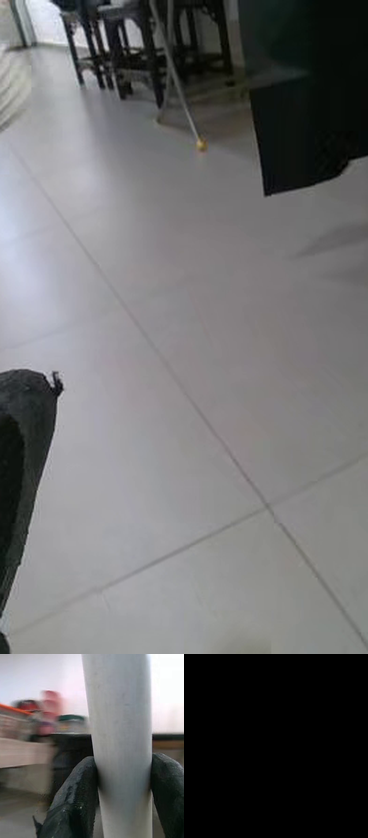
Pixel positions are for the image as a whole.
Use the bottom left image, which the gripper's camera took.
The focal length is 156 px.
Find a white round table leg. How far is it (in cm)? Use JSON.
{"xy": [120, 730], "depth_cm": 7.5}
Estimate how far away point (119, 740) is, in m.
0.076
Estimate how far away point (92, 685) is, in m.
0.076
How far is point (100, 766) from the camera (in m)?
0.085
